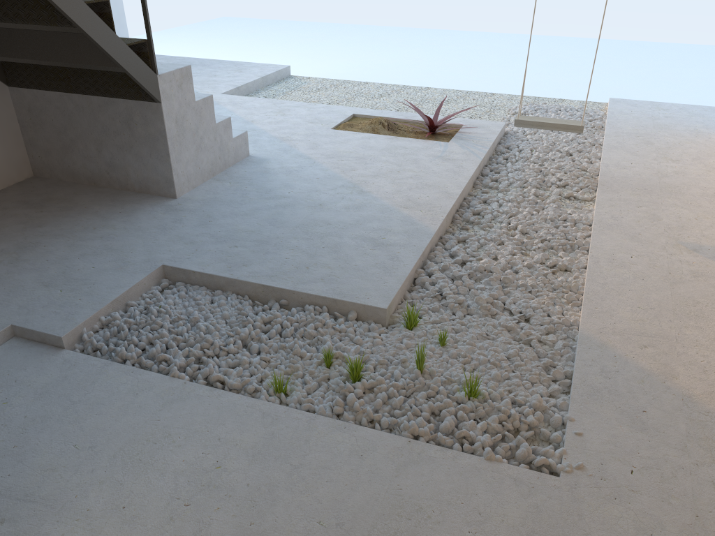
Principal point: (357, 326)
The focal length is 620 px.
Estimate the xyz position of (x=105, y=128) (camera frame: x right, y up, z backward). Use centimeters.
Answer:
(-155, 122, -378)

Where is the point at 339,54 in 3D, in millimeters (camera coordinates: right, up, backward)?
(-361, 5516, -12487)

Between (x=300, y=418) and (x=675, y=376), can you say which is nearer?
(x=300, y=418)

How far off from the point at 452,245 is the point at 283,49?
10.9 metres

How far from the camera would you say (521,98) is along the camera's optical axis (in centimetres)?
427

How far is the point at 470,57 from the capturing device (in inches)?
483

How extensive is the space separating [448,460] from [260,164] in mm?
3030

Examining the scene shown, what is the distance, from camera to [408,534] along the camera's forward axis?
1.82 m

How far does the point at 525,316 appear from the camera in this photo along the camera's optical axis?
2913mm

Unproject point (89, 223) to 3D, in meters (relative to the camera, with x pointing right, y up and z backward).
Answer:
(-1.54, 0.59, -3.54)

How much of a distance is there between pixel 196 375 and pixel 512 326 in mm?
1391

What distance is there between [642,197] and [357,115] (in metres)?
2.66

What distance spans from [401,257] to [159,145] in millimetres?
1671

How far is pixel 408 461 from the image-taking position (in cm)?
207

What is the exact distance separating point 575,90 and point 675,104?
155 inches

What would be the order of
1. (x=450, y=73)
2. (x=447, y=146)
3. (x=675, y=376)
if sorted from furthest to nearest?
(x=450, y=73), (x=447, y=146), (x=675, y=376)

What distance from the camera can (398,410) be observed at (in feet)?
7.54

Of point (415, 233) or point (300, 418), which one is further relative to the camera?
point (415, 233)

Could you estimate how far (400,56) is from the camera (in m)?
12.3

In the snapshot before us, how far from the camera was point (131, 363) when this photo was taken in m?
2.54

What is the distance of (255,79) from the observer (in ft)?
22.4

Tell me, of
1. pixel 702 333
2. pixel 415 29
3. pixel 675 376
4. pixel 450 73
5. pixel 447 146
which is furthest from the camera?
pixel 415 29

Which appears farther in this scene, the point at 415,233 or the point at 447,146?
the point at 447,146
